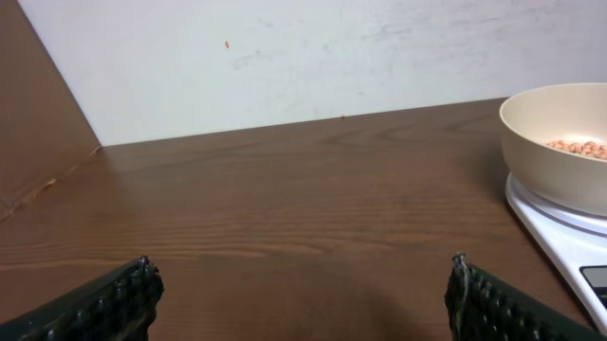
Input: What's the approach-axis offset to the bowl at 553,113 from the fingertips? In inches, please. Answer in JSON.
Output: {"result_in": 9.9}
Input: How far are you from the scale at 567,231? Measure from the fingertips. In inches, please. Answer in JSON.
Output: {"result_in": 11.1}
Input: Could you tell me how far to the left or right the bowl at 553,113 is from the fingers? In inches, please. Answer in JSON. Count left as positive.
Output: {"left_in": -10.5}
